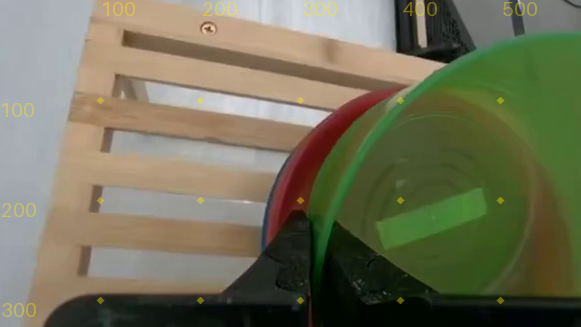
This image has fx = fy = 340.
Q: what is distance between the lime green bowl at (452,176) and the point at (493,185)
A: 0.8 inches
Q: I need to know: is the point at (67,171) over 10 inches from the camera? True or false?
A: false
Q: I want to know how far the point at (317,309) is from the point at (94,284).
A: 4.1 inches
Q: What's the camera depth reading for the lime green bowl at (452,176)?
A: 5.6 inches
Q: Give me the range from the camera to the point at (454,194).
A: 5.6 inches
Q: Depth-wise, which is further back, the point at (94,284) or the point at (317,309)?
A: the point at (94,284)
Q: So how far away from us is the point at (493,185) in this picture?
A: 5.8 inches
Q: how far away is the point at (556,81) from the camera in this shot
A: 4.9 inches
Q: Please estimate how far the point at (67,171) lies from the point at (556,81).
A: 7.7 inches
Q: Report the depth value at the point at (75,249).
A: 5.4 inches
